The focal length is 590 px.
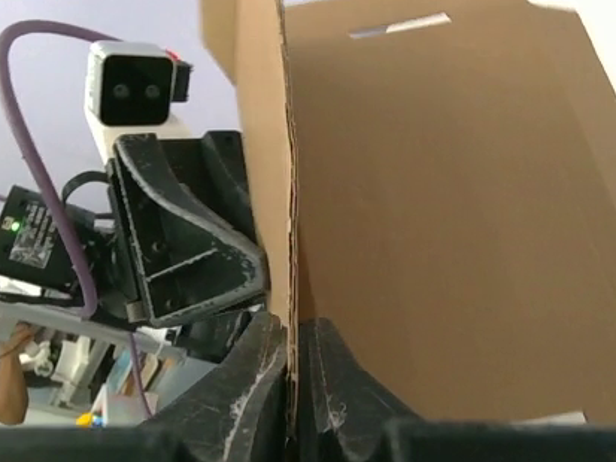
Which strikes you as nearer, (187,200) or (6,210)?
(187,200)

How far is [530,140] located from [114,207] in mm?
207

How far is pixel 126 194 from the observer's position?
11.50 inches

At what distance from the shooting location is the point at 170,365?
105.5 centimetres

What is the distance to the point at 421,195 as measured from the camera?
23.2 centimetres

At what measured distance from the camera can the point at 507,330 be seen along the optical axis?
20.9cm

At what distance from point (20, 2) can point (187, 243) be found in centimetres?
61.6

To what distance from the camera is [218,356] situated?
65.1 centimetres

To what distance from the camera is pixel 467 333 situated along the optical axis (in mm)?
208

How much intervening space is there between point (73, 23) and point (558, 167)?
2.296ft

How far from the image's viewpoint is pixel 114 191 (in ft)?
1.00

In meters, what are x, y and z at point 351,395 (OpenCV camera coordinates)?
(0.006, 0.024, 0.086)

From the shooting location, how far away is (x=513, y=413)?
195 millimetres

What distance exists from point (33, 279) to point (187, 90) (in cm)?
14.5

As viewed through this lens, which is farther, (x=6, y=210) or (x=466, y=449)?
(x=6, y=210)

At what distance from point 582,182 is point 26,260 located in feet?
0.97

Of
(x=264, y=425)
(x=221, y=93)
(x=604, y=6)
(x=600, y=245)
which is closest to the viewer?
(x=264, y=425)

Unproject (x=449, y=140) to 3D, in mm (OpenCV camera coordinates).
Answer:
(58, -37, 241)

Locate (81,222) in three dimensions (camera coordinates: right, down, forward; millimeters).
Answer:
(-138, -5, 354)

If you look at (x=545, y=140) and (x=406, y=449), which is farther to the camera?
(x=545, y=140)

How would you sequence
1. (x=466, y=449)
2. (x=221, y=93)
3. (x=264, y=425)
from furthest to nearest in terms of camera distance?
(x=221, y=93) > (x=264, y=425) > (x=466, y=449)

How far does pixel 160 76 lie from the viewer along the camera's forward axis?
0.33 metres

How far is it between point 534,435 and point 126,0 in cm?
82.4
